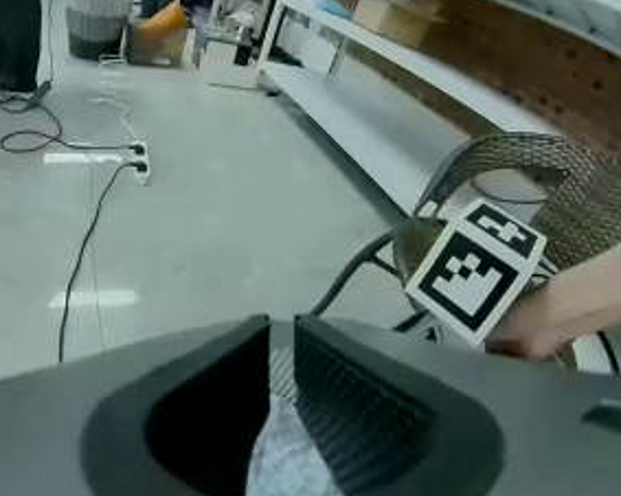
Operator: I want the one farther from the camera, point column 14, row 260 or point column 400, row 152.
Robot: point column 400, row 152
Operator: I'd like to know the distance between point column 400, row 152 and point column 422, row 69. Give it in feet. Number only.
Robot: 1.6
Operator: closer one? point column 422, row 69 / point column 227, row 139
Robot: point column 422, row 69
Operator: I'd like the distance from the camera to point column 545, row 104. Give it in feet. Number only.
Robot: 4.1
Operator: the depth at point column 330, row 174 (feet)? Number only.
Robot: 5.1
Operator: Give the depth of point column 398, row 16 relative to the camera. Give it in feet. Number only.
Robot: 3.9
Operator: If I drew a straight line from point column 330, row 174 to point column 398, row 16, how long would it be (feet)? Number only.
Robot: 2.6
